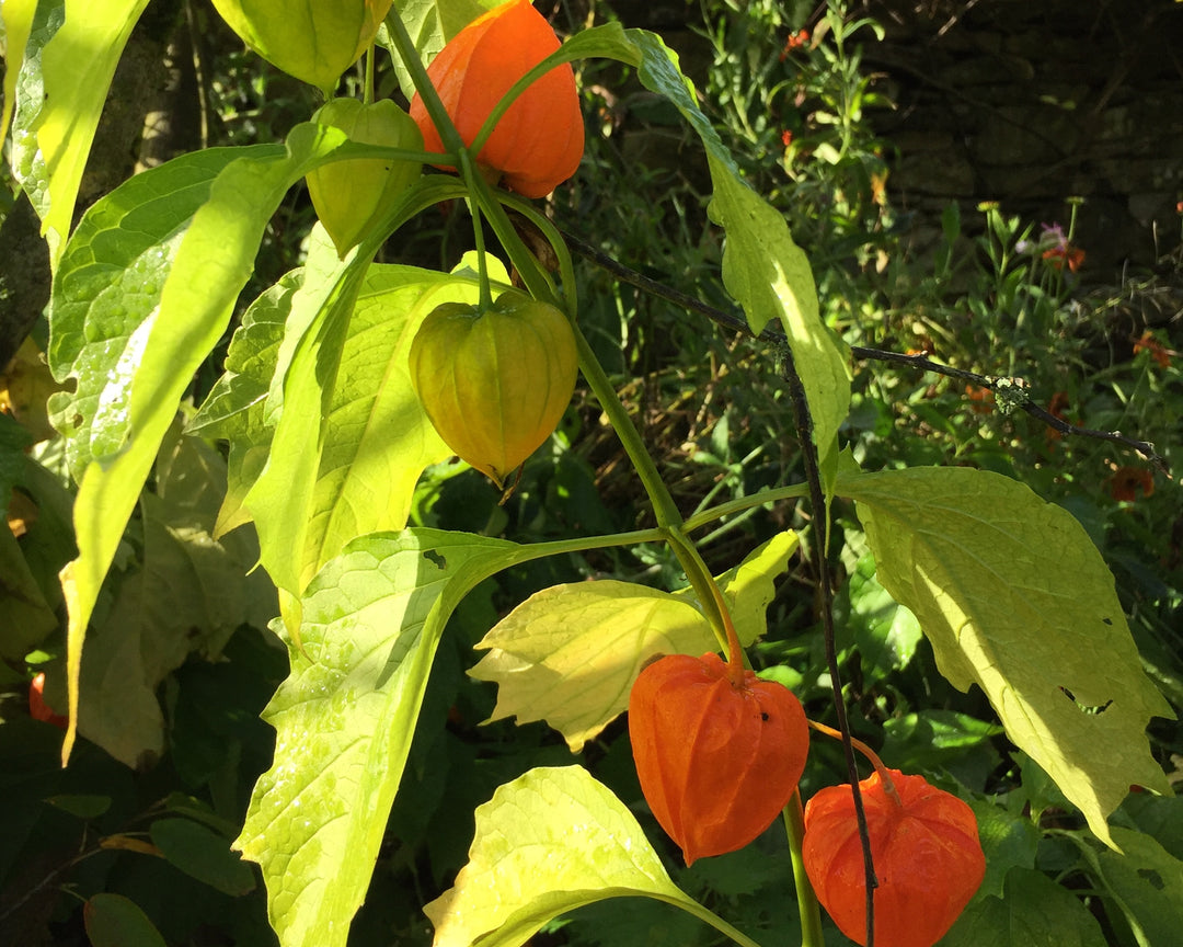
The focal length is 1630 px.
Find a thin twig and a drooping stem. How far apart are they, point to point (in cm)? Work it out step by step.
Thin twig: pixel (869, 354), depth ≈ 49.2 cm
Drooping stem: pixel (610, 410), depth ≈ 45.6 cm
Offset across the image ≈ 8.0 cm
Depth offset = 49.2 - 45.6 = 3.6 cm
Distance = √(offset across the image² + depth offset²) = √(8.0² + 3.6²) = 8.8 cm
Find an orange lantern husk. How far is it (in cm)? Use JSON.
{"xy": [713, 751], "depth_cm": 44.4}
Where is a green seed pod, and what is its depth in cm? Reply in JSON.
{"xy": [493, 378], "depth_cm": 41.8}
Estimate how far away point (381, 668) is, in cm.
43.8
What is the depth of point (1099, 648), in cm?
48.1
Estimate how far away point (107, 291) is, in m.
0.38
